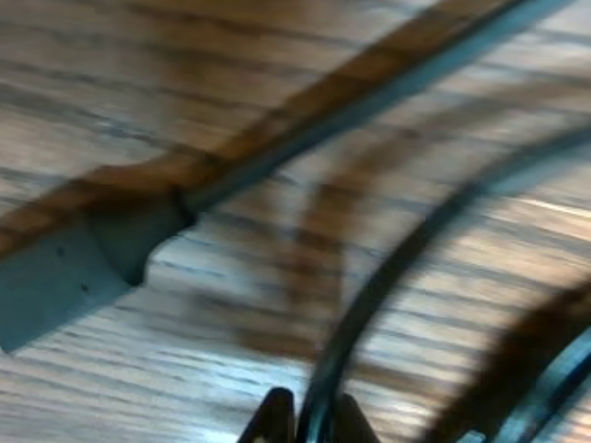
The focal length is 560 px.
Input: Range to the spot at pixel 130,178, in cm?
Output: The spot at pixel 130,178 sits about 8.1 cm away.
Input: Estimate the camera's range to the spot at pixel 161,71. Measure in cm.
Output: That's 7.2 cm.
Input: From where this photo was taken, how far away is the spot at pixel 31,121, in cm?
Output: Roughly 7.6 cm from the viewpoint.
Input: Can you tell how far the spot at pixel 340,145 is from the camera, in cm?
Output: Roughly 7.8 cm from the viewpoint.
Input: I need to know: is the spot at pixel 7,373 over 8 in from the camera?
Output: no
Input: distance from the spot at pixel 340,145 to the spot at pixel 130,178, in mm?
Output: Best guess: 30 mm.
